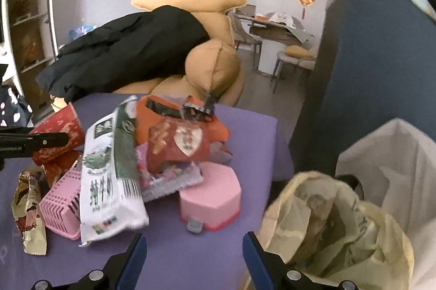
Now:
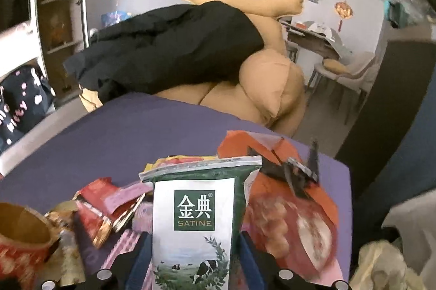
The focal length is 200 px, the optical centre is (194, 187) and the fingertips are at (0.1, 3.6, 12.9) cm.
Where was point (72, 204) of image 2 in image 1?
[39, 166]
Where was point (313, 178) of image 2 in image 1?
[206, 112]
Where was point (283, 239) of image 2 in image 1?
[162, 141]
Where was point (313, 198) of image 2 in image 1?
[210, 127]
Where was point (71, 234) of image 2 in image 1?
[36, 180]
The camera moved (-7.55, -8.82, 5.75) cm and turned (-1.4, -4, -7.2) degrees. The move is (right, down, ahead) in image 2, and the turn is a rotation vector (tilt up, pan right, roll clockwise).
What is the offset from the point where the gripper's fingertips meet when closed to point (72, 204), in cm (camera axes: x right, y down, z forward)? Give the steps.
In image 1: (39, 166)
Lens distortion: too large to triangulate
Depth by eye: about 20.2 cm
Right of the camera: about -14.3 cm
Down from the camera: about 1.9 cm
Offset = (right, down, depth) - fingertips = (-14.3, 1.9, 20.2) - (0.1, 3.6, 12.9) = (-14.4, -1.7, 7.3) cm
Between the fingers? no
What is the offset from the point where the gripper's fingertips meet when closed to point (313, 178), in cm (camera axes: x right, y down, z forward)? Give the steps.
In image 1: (206, 112)
Lens distortion: too large to triangulate
Depth by eye: about 18.0 cm
Right of the camera: about 12.3 cm
Down from the camera: about -1.0 cm
Offset = (right, down, depth) - fingertips = (12.3, -1.0, 18.0) - (0.1, 3.6, 12.9) = (12.2, -4.6, 5.1) cm
Between the fingers? no
